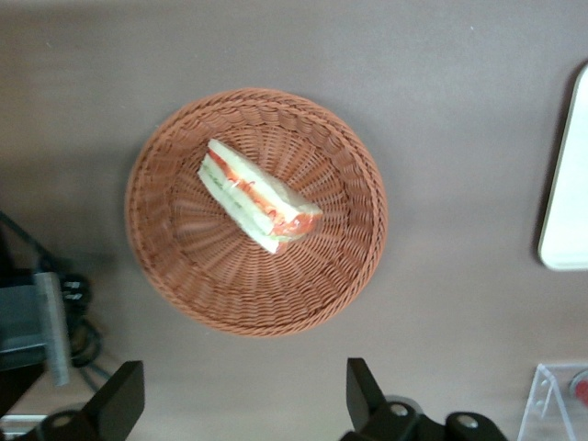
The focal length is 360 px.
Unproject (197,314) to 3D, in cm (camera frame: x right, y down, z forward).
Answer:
(-12.2, 11.0, 43.9)

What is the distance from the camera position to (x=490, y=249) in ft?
1.558

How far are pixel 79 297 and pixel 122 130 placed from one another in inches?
8.73

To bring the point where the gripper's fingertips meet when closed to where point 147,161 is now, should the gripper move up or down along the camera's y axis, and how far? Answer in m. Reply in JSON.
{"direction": "up", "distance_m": 0.119}

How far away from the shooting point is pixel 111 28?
0.380 m

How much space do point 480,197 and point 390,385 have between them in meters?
0.311

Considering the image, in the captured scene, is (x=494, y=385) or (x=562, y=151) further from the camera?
(x=494, y=385)

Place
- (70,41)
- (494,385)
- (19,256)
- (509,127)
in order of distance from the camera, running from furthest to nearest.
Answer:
1. (494,385)
2. (19,256)
3. (509,127)
4. (70,41)

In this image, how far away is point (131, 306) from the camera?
19.37 inches

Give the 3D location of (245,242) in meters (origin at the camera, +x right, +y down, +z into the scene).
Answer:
(-0.064, 0.021, 0.447)

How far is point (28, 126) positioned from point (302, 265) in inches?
14.33

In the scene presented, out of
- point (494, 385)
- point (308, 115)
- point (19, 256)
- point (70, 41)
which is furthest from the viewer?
point (494, 385)

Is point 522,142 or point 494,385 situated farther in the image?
point 494,385

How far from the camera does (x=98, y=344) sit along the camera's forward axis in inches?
19.82

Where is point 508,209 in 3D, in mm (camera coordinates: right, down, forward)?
(273, -21, 457)

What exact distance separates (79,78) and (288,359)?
449 mm

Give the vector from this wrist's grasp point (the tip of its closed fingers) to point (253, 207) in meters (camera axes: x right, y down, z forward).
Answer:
(-0.029, -0.070, 0.177)

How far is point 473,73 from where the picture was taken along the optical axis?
0.403 metres

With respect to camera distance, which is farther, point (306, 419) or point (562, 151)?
point (306, 419)

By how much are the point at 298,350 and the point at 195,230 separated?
0.765ft

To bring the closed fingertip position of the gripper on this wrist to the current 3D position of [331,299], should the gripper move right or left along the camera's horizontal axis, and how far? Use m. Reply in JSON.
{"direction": "right", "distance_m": 0.055}

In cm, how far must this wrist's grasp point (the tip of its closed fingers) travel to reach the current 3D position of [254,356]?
39.1

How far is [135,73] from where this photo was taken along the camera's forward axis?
1.297 ft

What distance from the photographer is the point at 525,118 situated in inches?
16.54

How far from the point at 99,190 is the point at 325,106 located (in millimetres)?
294

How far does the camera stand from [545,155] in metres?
0.436

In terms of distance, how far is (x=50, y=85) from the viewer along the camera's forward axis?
1.306 ft
